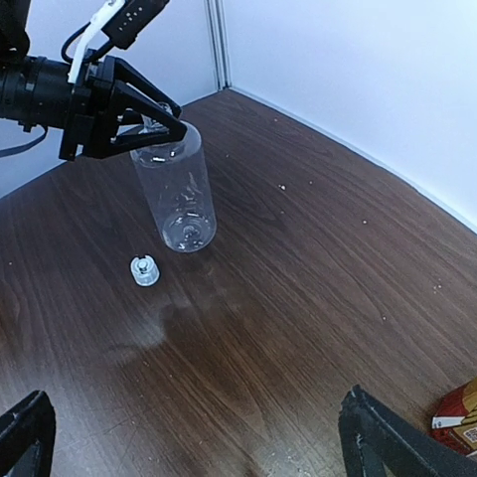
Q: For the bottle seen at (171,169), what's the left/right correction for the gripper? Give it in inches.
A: Left 1 in.
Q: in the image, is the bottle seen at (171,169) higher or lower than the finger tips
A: Higher.
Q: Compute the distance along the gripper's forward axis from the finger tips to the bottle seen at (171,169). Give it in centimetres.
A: 25 cm.
